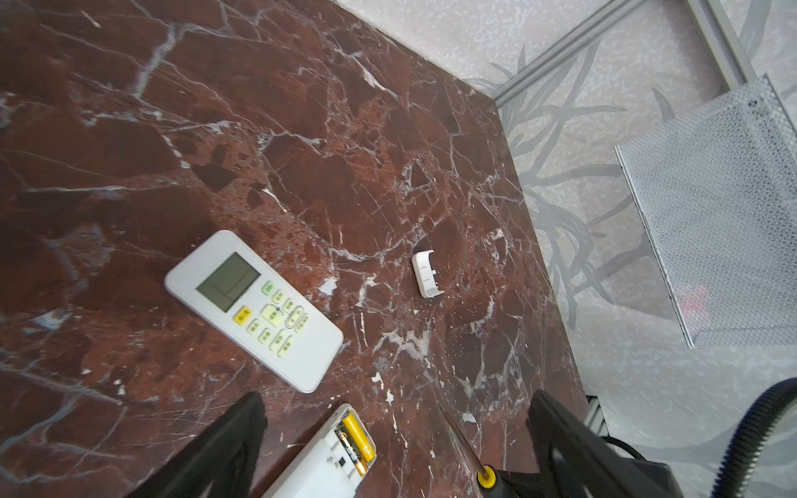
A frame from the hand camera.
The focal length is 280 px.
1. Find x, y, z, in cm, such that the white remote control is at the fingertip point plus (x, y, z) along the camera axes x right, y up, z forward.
(-12.6, 2.8, 10.9)
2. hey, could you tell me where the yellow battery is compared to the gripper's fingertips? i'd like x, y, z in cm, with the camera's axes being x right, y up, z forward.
(-3.7, -9.3, 14.6)
